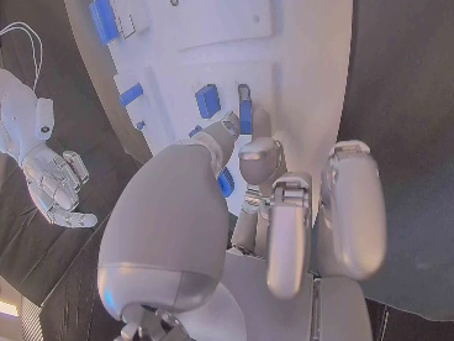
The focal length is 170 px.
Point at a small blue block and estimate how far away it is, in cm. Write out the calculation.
Position in the image: (209, 103)
Edges: (197, 104), (219, 98)
Span in pixels = √((219 - 197)² + (104 - 98)²) = 23 px
Real span ≈ 2.1 cm
Depth = focal length · real span / span in pixels = 170 · 2.1 / 23 = 15.5 cm
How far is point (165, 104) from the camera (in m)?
0.24
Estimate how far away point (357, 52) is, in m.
0.08
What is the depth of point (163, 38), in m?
0.17
